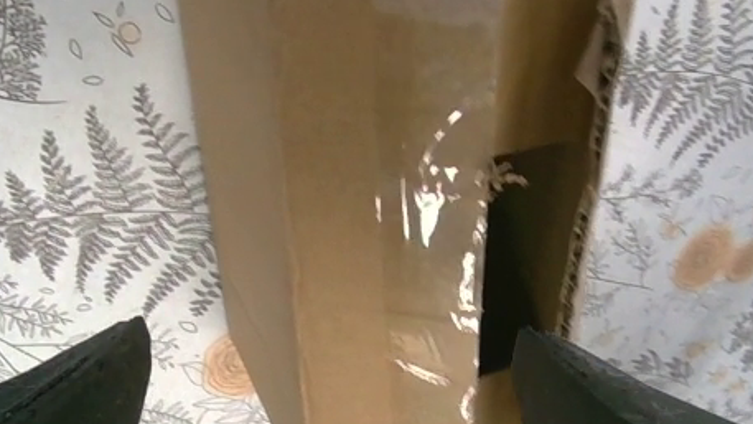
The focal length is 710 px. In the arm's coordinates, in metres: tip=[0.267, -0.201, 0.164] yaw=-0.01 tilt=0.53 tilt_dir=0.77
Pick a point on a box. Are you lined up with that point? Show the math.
Box: pixel (406, 43)
Where the gripper would land: (268, 259)
Gap right in the picture ≈ 0.023 m
Gap up in the picture ≈ 0.057 m
Picture right, in the arm's axes = (cos(yaw), sin(yaw)) = (cos(-0.01), sin(-0.01)) = (1.000, -0.010)
Picture up, in the arm's axes = (-sin(yaw), cos(yaw)) = (0.010, 1.000)
Move = gap right × picture right + gap up × picture up = 0.023 × (1.000, -0.010) + 0.057 × (0.010, 1.000) = (0.024, 0.057) m
Target = tip + move = (0.267, -0.201) + (0.024, 0.057) = (0.291, -0.144) m
Length of the move = √(0.024² + 0.057²) = 0.062 m
Lined up (within 0.02 m)? 0.062 ≥ 0.02, so no
